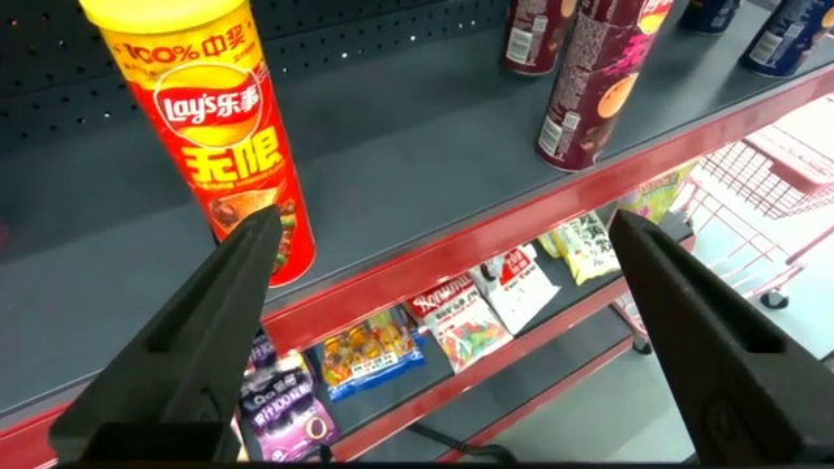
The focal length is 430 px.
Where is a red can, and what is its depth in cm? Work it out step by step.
Pixel: (230, 130)
Endpoints: (168, 151), (273, 89)
Size in pixels = √((273 − 168)² + (151 − 89)²) = 122 px
Actual size ≈ 6.5 cm
Distance = focal length × actual size / size in pixels = 430 × 6.5 / 122 = 22.9 cm
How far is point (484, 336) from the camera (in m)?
0.739
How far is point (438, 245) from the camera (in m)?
0.363
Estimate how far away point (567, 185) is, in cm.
41.3
